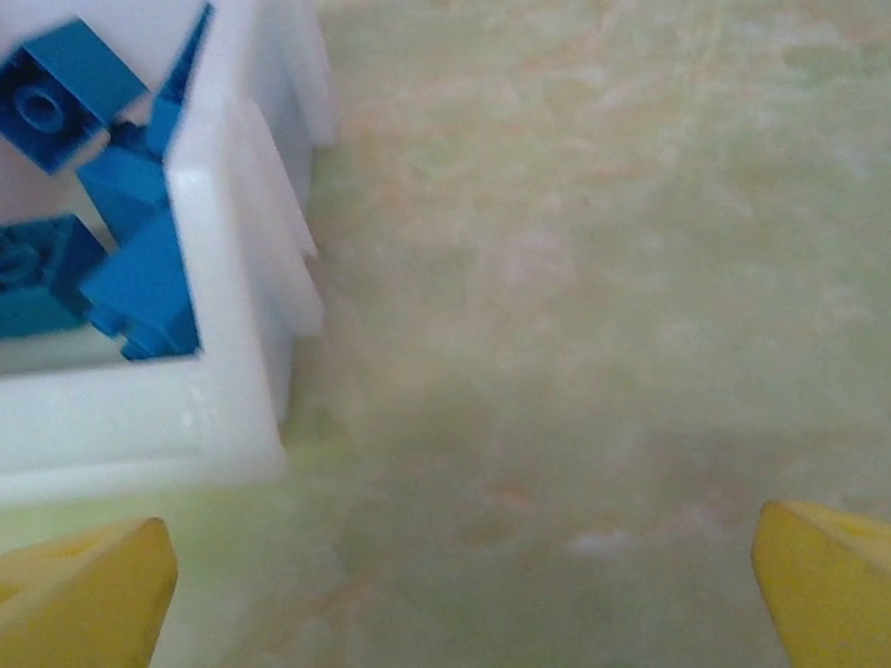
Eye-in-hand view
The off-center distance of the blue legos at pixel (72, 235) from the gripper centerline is 120 mm left.
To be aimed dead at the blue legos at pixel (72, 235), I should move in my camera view up.
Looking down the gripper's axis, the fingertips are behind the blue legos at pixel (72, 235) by 104 mm.
